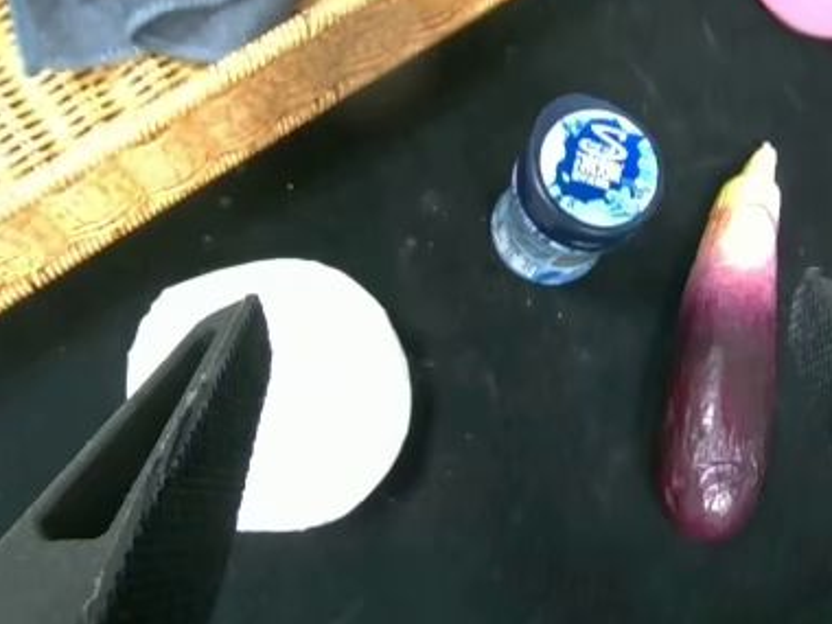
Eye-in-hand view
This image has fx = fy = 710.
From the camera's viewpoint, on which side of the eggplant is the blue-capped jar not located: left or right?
right
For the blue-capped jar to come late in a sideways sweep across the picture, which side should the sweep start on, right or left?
left
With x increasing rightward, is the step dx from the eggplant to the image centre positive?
no
